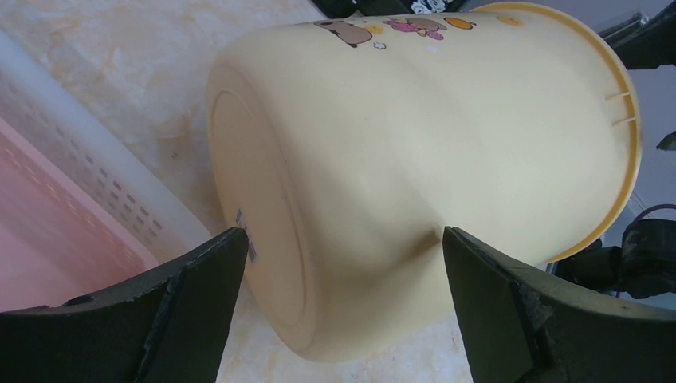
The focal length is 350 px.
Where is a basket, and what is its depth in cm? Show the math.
Location: (41, 109)
Edge pixels: (66, 174), (108, 131)
Apparent size = √((108 - 66)² + (174 - 131)²) = 60 px
Actual size ≈ 3.2 cm
Depth = focal length · actual size / apparent size = 350 · 3.2 / 60 = 18.7 cm
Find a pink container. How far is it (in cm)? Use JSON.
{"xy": [71, 253], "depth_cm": 24.8}
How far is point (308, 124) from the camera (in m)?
0.14
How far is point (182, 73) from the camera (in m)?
0.33
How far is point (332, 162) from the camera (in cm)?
13.6
